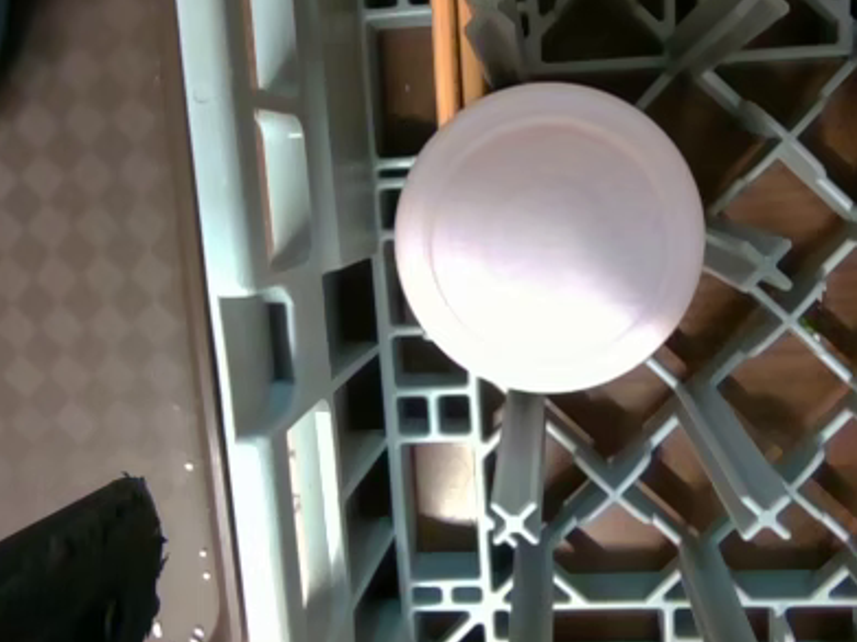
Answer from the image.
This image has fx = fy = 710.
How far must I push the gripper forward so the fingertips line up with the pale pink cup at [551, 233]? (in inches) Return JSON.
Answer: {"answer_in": 1.8}
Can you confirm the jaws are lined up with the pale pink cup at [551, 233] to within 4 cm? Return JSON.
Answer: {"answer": true}
